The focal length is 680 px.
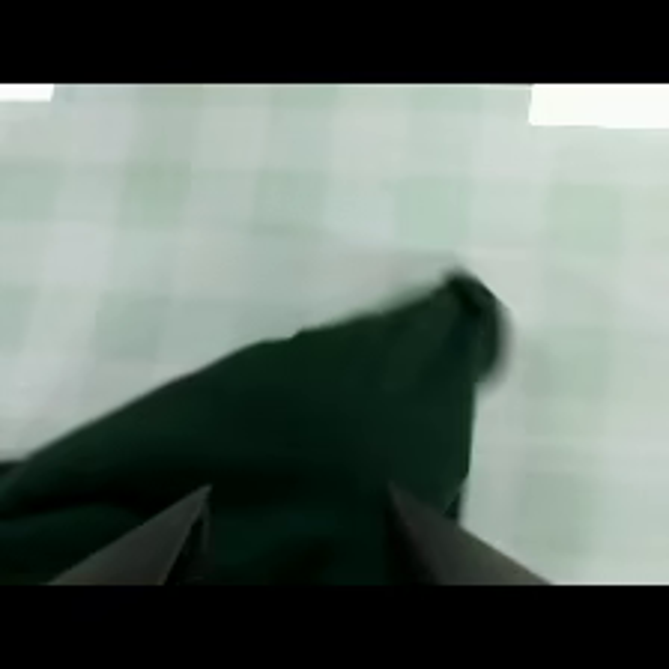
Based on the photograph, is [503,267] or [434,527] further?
[503,267]

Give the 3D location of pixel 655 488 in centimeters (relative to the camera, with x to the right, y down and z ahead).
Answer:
(18.2, 5.8, 34.4)

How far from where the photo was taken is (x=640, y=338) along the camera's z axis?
36.1 centimetres

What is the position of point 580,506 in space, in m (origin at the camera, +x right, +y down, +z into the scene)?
(0.146, 0.068, 0.345)

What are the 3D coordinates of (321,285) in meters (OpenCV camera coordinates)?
(0.017, -0.049, 0.386)

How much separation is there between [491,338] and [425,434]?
0.213 feet

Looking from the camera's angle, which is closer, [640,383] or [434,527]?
[434,527]

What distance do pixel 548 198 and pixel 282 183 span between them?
15.0 cm

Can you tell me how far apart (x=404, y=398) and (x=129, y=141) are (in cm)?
22.9

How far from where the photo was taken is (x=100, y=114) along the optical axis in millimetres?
425

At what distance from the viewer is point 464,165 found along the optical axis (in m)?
0.391

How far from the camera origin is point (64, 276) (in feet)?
1.328

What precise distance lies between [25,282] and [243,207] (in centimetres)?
13.7

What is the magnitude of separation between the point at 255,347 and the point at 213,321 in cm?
3.1

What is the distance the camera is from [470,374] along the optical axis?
0.365 m

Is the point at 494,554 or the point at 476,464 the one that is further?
the point at 476,464

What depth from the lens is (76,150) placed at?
0.421 m

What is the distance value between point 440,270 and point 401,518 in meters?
0.234

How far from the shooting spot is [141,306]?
396 mm

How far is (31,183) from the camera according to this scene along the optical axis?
0.420 meters

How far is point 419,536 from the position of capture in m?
0.156
